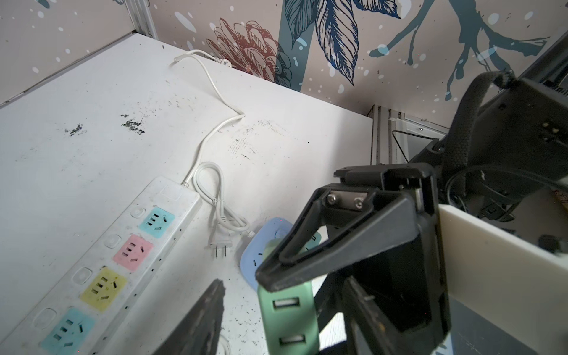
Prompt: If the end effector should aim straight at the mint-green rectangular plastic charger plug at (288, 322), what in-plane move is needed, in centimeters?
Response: right by 0.4 centimeters; down by 1.1 centimeters

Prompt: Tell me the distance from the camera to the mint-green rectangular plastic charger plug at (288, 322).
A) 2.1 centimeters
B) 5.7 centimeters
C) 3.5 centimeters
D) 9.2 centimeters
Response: D)

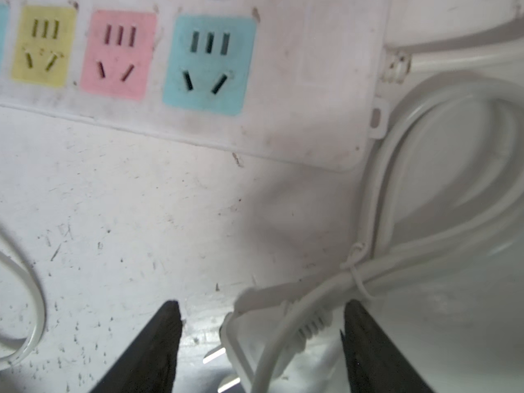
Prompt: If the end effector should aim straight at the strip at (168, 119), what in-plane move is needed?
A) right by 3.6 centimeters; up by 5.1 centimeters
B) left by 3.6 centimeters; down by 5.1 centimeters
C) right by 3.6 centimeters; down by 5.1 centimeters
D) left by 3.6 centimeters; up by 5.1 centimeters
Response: D)

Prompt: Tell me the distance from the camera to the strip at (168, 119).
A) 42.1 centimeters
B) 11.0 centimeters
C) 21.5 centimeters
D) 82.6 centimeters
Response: B)

